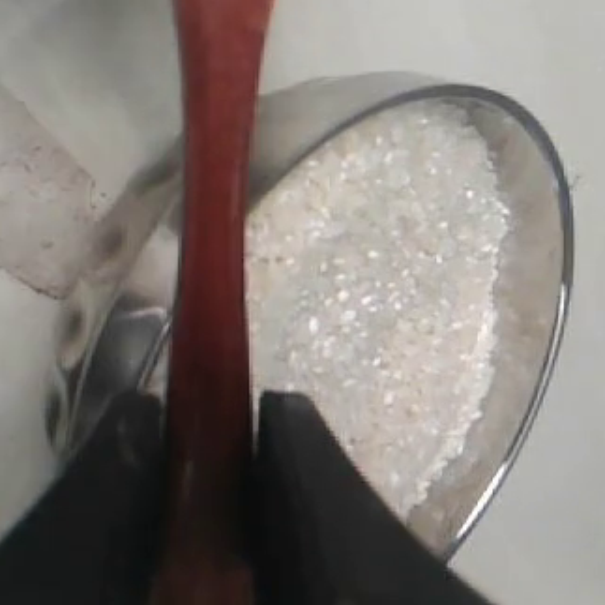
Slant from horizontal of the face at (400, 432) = 13 deg
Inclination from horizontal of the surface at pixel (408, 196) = 9 deg
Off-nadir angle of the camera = 51 deg
